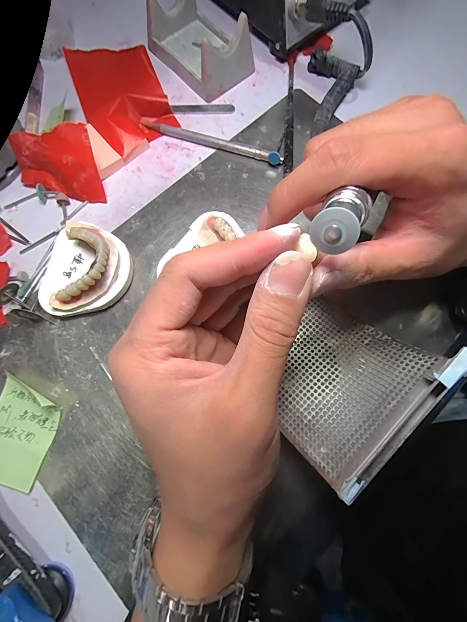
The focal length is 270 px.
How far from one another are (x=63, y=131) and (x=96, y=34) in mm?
177

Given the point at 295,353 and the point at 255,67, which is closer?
the point at 295,353

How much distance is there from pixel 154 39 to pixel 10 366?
1.114 feet

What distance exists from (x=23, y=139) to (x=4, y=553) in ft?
0.98

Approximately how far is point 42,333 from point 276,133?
275 mm

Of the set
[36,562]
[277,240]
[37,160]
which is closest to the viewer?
[277,240]

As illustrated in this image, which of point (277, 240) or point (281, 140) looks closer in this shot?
point (277, 240)

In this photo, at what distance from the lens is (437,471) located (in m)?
0.30

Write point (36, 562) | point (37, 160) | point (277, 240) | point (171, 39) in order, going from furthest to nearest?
point (171, 39), point (37, 160), point (36, 562), point (277, 240)

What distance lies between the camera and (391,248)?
0.12m

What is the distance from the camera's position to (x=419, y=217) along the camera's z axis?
0.386 feet

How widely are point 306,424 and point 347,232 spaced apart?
127 millimetres

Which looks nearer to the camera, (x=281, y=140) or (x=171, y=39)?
(x=281, y=140)

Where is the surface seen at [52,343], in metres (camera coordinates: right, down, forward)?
(-0.144, 0.026, 0.213)

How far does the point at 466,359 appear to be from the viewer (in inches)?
5.28

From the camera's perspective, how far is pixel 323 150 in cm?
10.4

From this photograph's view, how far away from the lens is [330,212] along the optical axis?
0.09m

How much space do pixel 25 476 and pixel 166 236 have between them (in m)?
0.21

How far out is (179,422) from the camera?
96mm

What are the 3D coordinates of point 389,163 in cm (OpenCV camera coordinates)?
(5.8, -5.5, 9.9)

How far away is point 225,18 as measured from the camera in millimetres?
301

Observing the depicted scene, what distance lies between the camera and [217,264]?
0.10 meters

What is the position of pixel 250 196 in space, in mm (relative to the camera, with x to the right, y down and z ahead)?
(15, -104, 242)
